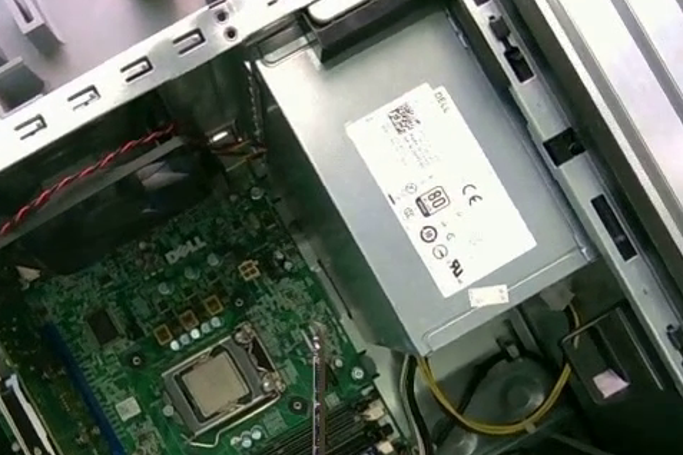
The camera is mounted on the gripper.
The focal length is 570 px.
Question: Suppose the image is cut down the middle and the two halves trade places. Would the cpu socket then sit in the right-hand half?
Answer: yes

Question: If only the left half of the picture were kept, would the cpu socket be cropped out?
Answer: no

